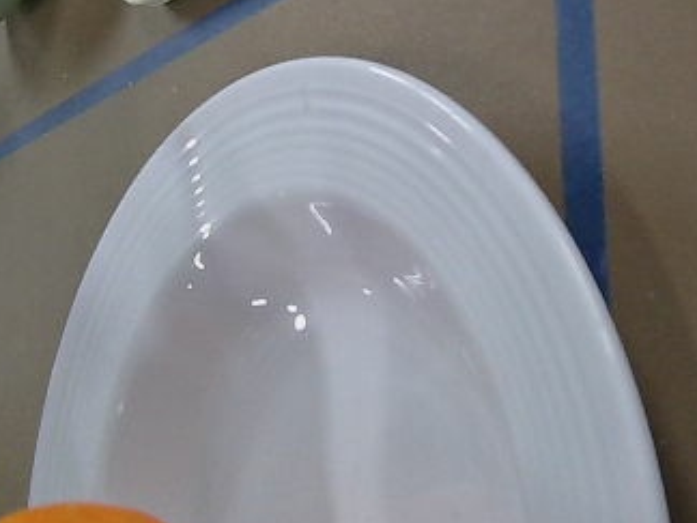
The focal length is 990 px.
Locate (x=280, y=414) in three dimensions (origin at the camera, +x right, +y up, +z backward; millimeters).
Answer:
(-17, -39, -258)

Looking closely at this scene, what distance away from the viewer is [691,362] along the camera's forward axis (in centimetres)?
17.7

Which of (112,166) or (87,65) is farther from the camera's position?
(87,65)

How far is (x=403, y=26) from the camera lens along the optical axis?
0.820ft

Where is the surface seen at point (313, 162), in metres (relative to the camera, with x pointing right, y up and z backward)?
(-0.008, 0.022, -0.220)

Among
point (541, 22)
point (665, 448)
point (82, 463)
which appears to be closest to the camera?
point (665, 448)

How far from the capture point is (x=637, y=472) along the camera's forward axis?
146mm

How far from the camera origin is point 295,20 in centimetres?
29.0

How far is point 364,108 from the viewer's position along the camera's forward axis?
203 millimetres

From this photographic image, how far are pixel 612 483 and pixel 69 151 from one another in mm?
315

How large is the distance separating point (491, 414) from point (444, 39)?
0.091 meters

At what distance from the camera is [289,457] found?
255 millimetres

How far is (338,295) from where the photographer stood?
23.9cm

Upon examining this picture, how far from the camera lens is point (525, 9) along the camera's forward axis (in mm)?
216

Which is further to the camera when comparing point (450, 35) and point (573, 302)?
point (450, 35)

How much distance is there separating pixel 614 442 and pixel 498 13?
11.1cm

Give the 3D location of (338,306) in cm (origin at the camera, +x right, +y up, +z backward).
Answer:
(-0.2, -1.1, -24.1)

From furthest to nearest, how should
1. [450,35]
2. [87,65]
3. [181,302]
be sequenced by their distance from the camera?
[87,65]
[181,302]
[450,35]

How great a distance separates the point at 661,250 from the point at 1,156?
37.5cm

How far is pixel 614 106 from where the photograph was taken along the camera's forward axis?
19.5cm

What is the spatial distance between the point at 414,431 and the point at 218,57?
158 mm

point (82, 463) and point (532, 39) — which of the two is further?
point (82, 463)
